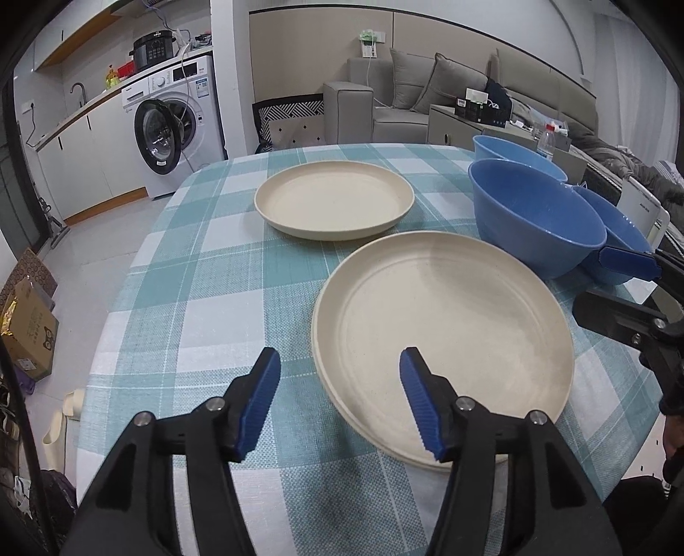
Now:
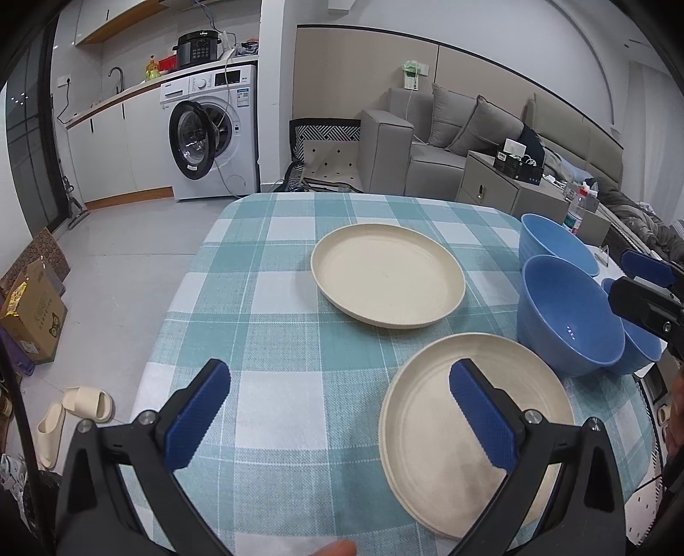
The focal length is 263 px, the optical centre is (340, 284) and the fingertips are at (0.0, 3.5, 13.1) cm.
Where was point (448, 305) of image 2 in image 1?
[396, 214]
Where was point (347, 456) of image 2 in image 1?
[288, 370]
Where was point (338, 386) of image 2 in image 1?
[279, 300]
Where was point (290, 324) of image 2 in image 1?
[236, 254]
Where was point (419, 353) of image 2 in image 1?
[357, 252]
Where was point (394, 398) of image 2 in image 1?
[329, 300]
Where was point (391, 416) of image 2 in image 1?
[329, 317]
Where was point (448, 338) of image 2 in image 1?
[393, 237]
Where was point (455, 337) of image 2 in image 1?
[402, 235]
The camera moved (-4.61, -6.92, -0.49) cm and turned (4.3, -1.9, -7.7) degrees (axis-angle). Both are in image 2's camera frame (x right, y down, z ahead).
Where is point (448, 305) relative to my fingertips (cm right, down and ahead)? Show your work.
In image 1: (396, 214)
Lens distortion: small
With the camera's turn undone = (396, 214) rotated by (-4.3, 1.9, 7.7) degrees = (412, 243)
Disparity in y = 243 - 305 = -62 px
Pixels from centre = 243 - 284 = -41 px
Depth = (focal length * move down - pixels from centre * move ahead) / disparity = (263 * (-6.92) - (-41) * (-0.49)) / (-62) = (-1819.96 - 20.09) / (-62) = -1840.05 / (-62) = 29.7 cm
Right of the camera ≈ 13.0 cm
Down from the camera ≈ 2.6 cm
Offset = (right, down, depth) - fingertips = (13.0, 2.6, 29.7) - (0.0, 3.5, 13.1) = (13.0, -0.9, 16.6) cm
Would the fingertips close on that exact spot? no
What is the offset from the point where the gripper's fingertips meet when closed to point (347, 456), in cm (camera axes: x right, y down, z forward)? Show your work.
In image 1: (288, 370)
Lens distortion: too large to triangulate
Estimated depth ≈ 17.7 cm
Right of the camera ≈ 0.6 cm
Down from the camera ≈ 13.8 cm
Offset = (right, down, depth) - fingertips = (0.6, 13.8, 17.7) - (0.0, 3.5, 13.1) = (0.6, 10.3, 4.6) cm
Would the fingertips close on that exact spot? no
